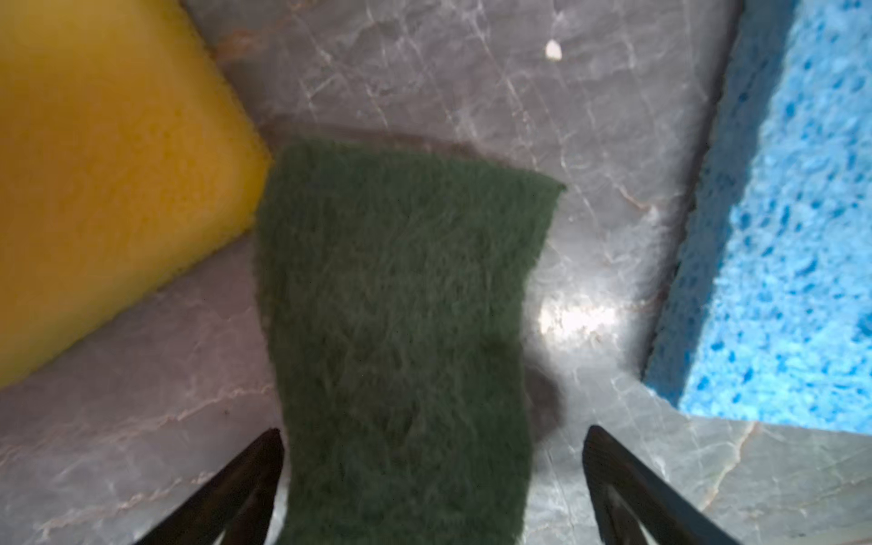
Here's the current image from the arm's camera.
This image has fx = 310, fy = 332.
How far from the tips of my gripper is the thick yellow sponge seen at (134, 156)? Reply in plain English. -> Something like 100 mm.
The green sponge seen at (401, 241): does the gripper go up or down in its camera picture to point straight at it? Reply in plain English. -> Head up to aim at the green sponge seen at (401, 241).
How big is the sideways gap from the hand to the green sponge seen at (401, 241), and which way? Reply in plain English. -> Roughly 7 mm to the left for the green sponge seen at (401, 241).
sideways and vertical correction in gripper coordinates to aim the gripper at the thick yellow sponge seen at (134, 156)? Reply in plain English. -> To center the thick yellow sponge seen at (134, 156) on the tool axis, the gripper moves 61 mm to the left and 79 mm up.
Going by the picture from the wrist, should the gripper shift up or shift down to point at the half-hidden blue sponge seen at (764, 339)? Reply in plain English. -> Up from the camera's view.
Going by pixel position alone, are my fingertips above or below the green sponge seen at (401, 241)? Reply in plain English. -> In the image, the fingertips are below the green sponge seen at (401, 241).
